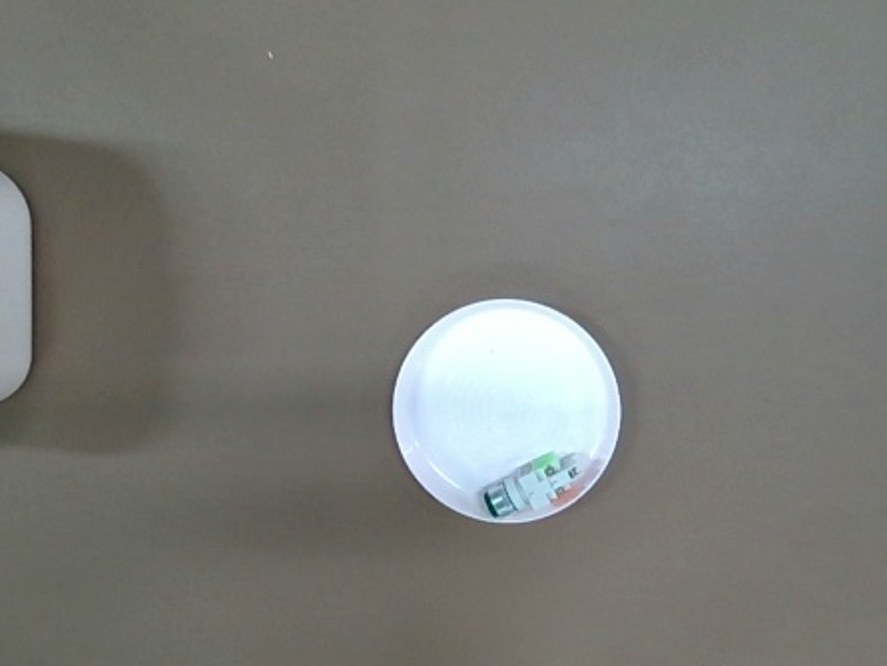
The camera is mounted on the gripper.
Q1. I'm about to grab the plate. How wide is it?
A1. 0.185 m

Q2. camera to the plate distance pls
A2. 0.638 m

